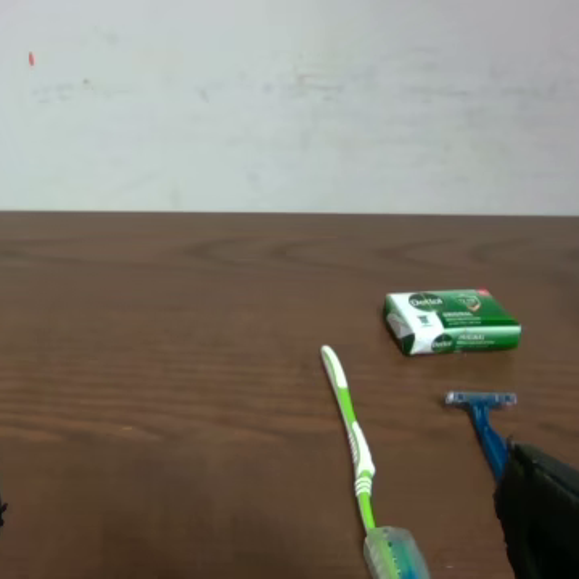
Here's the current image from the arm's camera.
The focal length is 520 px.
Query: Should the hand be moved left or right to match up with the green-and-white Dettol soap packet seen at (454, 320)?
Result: right
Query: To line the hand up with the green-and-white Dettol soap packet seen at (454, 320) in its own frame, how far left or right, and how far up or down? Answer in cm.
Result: right: 15.9, then down: 11.8
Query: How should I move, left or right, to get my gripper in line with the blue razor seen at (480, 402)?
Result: right
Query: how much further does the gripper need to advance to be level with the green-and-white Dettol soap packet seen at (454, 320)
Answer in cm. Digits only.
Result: 26.6
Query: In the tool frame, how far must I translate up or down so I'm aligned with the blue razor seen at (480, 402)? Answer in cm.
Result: down: 14.3
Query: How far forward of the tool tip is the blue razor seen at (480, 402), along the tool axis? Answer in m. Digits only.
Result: 0.202
